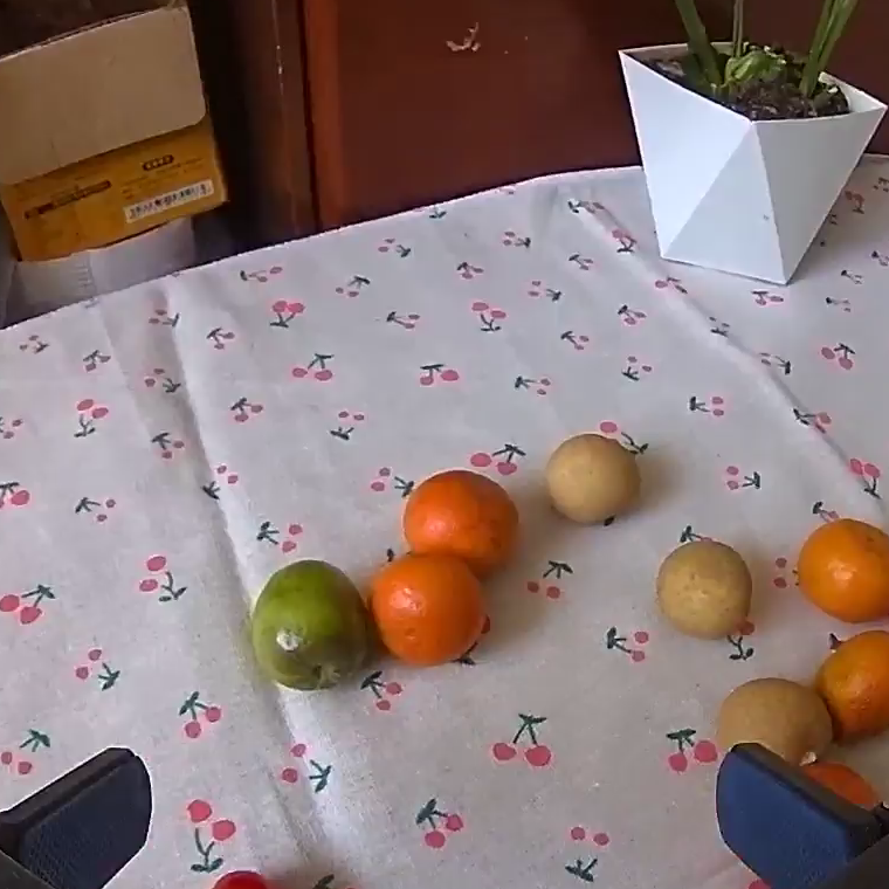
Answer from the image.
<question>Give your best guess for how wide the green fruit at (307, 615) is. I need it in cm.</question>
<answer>~3.0cm</answer>
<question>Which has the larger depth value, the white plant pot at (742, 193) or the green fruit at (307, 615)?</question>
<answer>the white plant pot</answer>
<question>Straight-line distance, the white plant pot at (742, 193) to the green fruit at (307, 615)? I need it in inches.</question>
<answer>~9.4in</answer>
